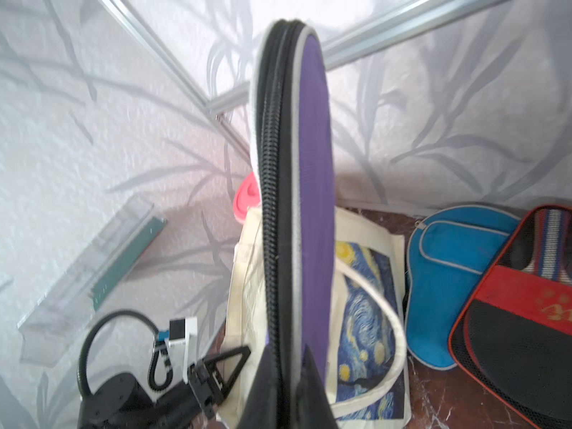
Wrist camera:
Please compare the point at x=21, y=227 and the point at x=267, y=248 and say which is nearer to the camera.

The point at x=267, y=248

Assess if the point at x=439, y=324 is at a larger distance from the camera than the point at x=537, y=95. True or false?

True

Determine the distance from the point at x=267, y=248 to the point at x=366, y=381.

327 mm

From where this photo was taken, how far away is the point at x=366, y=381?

312 mm

